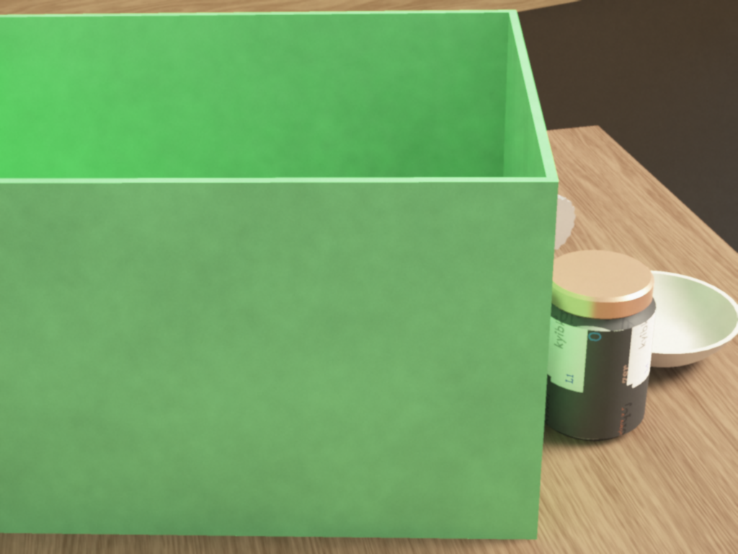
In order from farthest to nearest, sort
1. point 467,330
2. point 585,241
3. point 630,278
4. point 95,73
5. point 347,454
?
point 585,241 → point 95,73 → point 630,278 → point 347,454 → point 467,330

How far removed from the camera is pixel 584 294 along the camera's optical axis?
0.691 m

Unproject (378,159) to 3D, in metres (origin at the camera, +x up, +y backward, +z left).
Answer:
(0.088, -0.870, -0.007)

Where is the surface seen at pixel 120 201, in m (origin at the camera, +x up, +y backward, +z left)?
(0.037, -0.568, 0.121)

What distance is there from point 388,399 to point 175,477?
0.130 meters

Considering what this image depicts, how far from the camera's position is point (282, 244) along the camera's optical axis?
57.6cm

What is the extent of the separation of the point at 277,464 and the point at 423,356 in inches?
4.21

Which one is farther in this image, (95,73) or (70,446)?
(95,73)

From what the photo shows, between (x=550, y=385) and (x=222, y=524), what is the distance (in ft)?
0.723

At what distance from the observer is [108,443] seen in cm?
63.9

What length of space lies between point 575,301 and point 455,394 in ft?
0.395

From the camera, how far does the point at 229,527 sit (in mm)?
663

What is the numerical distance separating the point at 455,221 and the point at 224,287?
0.399 ft

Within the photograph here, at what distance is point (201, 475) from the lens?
0.646 meters

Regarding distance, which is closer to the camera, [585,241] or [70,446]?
[70,446]

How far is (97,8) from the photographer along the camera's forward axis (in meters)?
3.908

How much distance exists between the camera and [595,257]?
0.732m

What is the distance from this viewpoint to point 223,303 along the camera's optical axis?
1.946 feet

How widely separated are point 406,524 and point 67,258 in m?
0.239

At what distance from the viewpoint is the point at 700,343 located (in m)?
0.829

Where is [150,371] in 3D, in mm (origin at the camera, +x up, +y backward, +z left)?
(-50, -615, 115)

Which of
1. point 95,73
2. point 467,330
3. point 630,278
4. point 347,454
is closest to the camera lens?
point 467,330

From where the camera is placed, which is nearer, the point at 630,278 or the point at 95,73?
the point at 630,278
